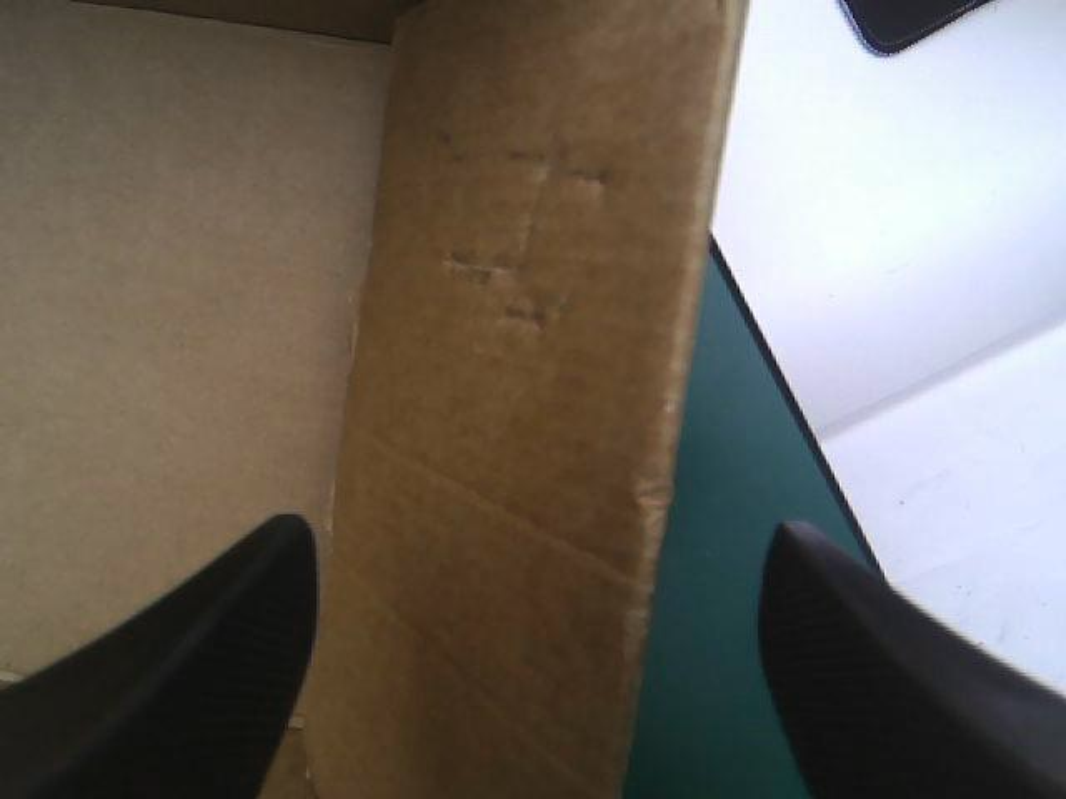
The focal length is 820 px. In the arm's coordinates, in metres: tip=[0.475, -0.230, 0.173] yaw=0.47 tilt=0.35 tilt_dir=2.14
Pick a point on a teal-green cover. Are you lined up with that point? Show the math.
Teal-green cover: pixel (708, 741)
Spot straight below the gripper: (547, 475)
Offset right in the image ≈ 0.045 m
Offset up in the image ≈ -0.071 m
Image right, in the arm's axes = (cos(yaw), sin(yaw)) = (cos(0.47), sin(0.47)) = (0.892, 0.453)
Image up, in the arm's axes = (-sin(yaw), cos(yaw)) = (-0.453, 0.892)
Move = offset right × image right + offset up × image up = 0.045 × (0.892, 0.453) + (-0.071) × (-0.453, 0.892) = (0.072, -0.043) m
Target = tip + move = (0.475, -0.230) + (0.072, -0.043) = (0.547, -0.273) m
Length of the move = √(0.072² + (-0.043)²) = 0.084 m
Lined up (within 0.02 m)? 0.084 ≥ 0.02, so no
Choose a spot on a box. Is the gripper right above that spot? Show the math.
Box: pixel (194, 187)
Spot straight below the gripper: (547, 475)
Offset right in the image ≈ -0.095 m
Offset up in the image ≈ 0.074 m
Image right, in the arm's axes = (cos(yaw), sin(yaw)) = (cos(0.47), sin(0.47)) = (0.892, 0.453)
Image up, in the arm's axes = (-sin(yaw), cos(yaw)) = (-0.453, 0.892)
Move = offset right × image right + offset up × image up = -0.095 × (0.892, 0.453) + 0.074 × (-0.453, 0.892) = (-0.118, 0.023) m
Target = tip + move = (0.475, -0.230) + (-0.118, 0.023) = (0.357, -0.207) m
Length of the move = √((-0.118)² + 0.023²) = 0.120 m
Lined up (within 0.02 m)? 0.120 ≥ 0.02, so no
